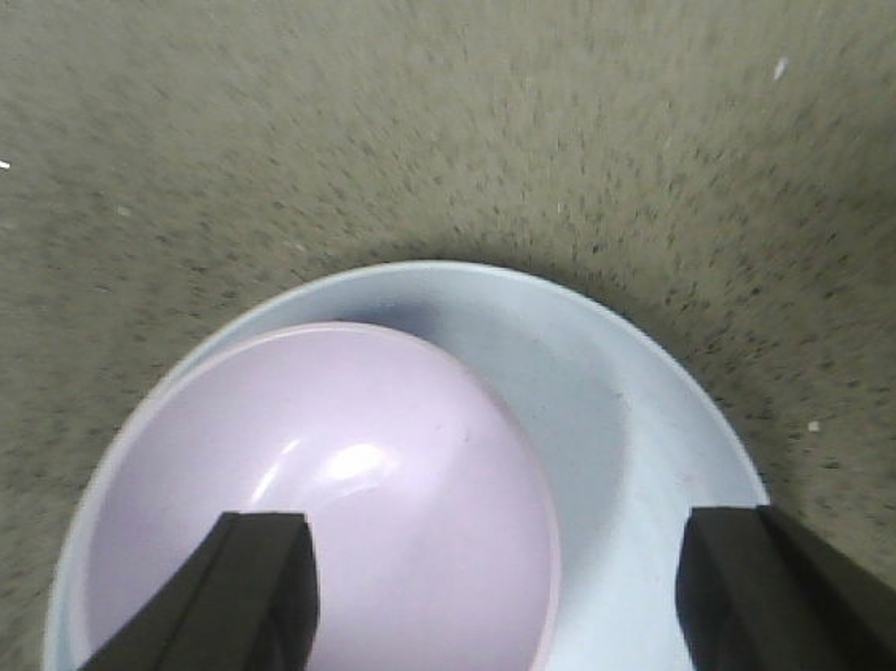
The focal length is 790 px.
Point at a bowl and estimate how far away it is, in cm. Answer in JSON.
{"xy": [354, 426], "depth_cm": 25.2}
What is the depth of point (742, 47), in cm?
30.3
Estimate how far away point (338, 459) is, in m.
0.257
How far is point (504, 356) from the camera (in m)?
0.255
